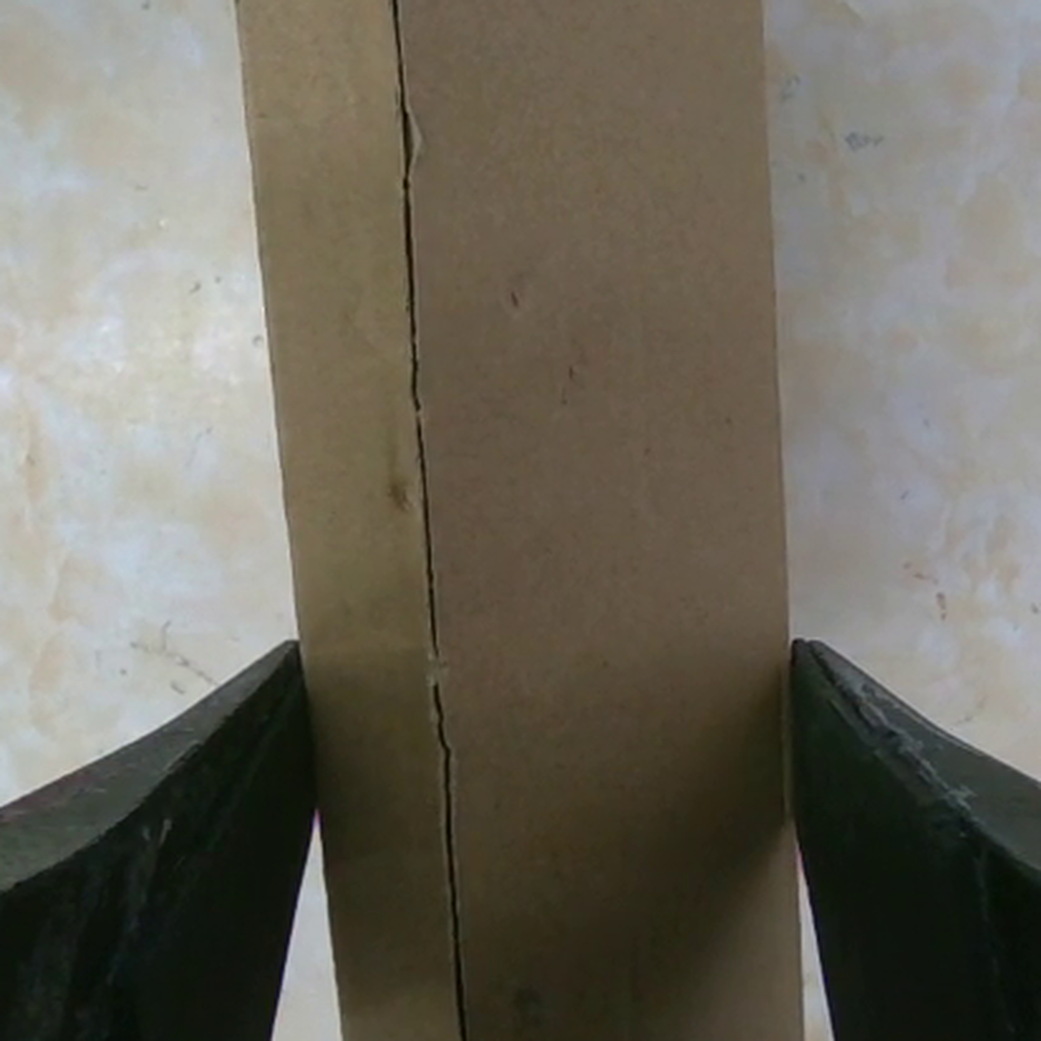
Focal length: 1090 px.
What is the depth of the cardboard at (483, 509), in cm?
13.3
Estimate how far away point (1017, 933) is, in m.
0.074
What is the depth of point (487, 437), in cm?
12.0
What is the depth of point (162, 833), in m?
0.088
